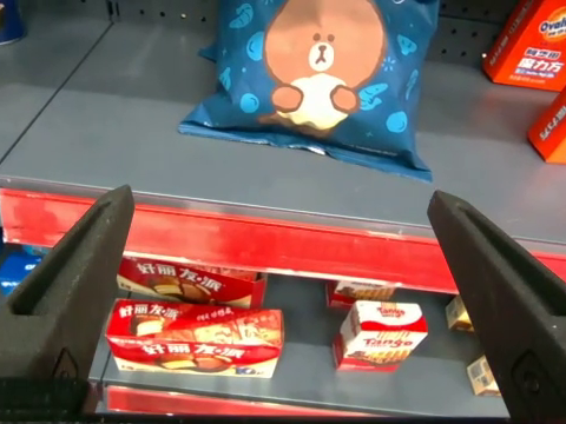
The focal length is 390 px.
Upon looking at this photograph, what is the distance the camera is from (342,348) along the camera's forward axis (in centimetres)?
58.6

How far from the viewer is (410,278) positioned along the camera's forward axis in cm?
30.1

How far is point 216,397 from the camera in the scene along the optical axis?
1.828ft

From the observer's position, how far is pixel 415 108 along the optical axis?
12.26 inches

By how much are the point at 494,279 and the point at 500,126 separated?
0.369m

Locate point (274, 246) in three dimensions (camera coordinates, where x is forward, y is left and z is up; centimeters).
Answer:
(28.2, 0.6, -2.5)

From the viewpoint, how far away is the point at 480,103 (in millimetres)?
434

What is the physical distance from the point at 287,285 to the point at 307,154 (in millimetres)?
396

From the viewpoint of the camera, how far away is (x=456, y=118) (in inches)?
15.93

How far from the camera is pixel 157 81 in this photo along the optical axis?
1.203ft

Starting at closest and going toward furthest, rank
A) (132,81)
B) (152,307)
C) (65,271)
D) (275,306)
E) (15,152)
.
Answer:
1. (65,271)
2. (15,152)
3. (132,81)
4. (152,307)
5. (275,306)

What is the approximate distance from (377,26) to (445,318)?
573 mm

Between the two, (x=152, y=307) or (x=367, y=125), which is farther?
(x=152, y=307)

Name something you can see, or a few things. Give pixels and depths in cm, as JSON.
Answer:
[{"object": "bear-print chip bag", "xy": [317, 66], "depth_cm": 27.1}]

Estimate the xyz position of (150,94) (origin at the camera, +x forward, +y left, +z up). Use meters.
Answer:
(0.350, 0.121, 0.108)

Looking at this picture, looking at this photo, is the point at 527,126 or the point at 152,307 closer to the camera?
the point at 527,126

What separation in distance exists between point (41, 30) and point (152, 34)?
11.7cm

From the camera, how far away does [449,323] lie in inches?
27.17
